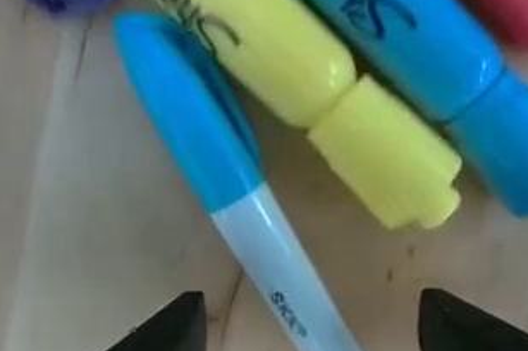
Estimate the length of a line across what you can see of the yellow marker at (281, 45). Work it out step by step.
Actual size ≈ 1.6 cm
Opposite edges: (245, 83), (312, 14)
Size in pixels = sqrt((312 - 245)^2 + (83 - 14)^2) = 96 px
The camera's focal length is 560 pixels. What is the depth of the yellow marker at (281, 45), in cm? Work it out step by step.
Depth = focal length * actual size / size in pixels = 560 * 1.6 / 96 = 9.3 cm
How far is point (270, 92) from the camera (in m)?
0.10
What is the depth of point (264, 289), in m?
0.11
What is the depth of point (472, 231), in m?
0.11
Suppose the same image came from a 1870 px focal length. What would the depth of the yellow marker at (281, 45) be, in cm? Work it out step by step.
Depth = focal length * actual size / size in pixels = 1870 * 1.6 / 96 = 31.2 cm
